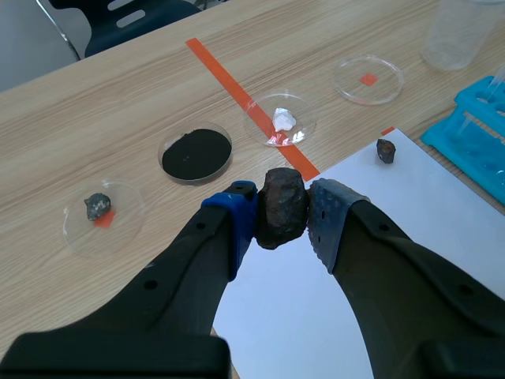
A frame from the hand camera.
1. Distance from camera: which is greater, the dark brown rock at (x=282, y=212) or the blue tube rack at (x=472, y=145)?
The blue tube rack
